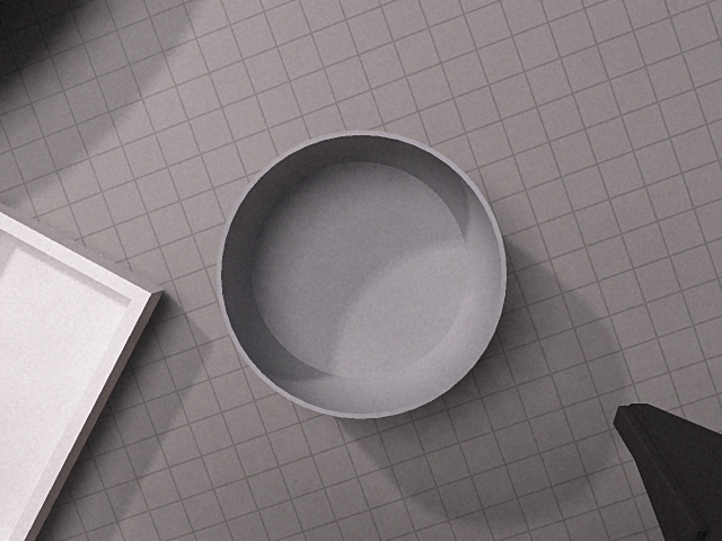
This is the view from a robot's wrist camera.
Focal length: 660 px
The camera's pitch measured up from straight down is 4 degrees.
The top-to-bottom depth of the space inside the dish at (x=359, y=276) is 0.02 m.
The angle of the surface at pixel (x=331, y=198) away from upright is 90 degrees.
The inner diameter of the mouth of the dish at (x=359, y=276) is 0.06 m.
